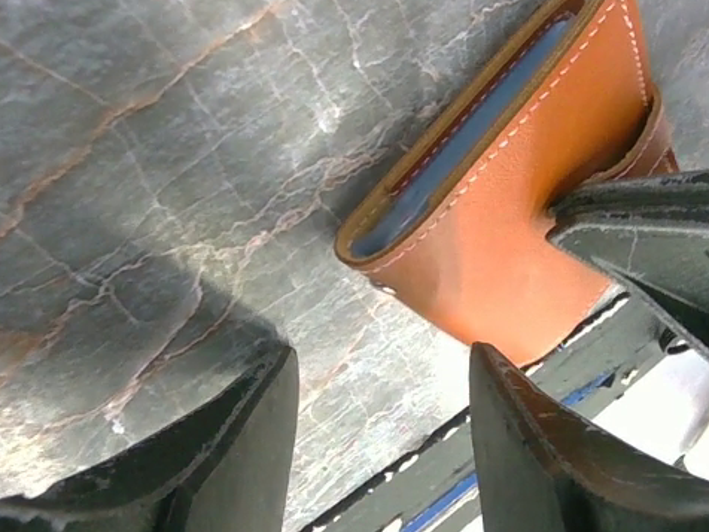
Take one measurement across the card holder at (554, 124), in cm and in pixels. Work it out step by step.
True span ~ 7.4 cm
Opposite edges: (422, 315), (647, 68)
Span in the image = sqrt((647 - 422)**2 + (315 - 68)**2) = 334 px
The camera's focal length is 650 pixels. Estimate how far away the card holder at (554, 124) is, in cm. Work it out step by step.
Depth = focal length * true span / span in the image = 650 * 7.4 / 334 = 14.4 cm
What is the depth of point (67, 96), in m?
0.084
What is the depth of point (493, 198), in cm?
13.8
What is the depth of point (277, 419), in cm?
12.0
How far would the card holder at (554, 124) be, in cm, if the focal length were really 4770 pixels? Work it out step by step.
Depth = focal length * true span / span in the image = 4770 * 7.4 / 334 = 105.7 cm
